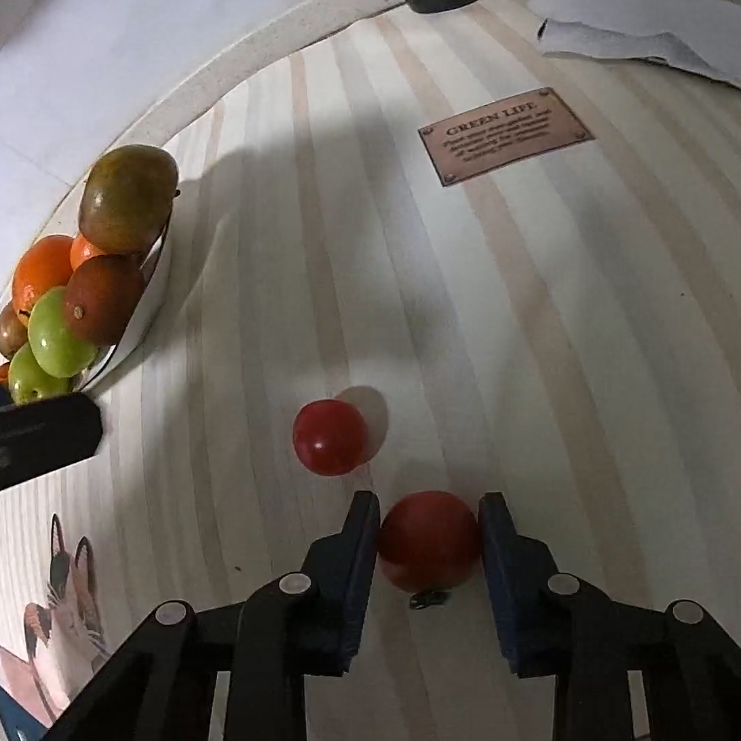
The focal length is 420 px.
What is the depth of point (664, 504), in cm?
11.1
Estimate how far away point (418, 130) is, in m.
0.179
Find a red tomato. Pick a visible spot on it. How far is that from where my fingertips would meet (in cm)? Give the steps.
Where the fingertips would meet: at (431, 513), depth ≈ 12.9 cm
Red tomato: at (330, 437), depth ≈ 13.0 cm
Ahead = object depth - fingertip depth = 13.0 - 12.9 = 0.1 cm
Right of the fingertips ≈ -3.2 cm
Down from the fingertips ≈ -2.4 cm
Distance = sqrt(ahead^2 + right^2 + down^2) = sqrt(0.1^2 + (-3.2)^2 + (-2.4)^2) = 4.0 cm
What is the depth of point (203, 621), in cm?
6.8
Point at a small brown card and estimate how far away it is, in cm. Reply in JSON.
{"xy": [473, 142], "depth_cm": 16.6}
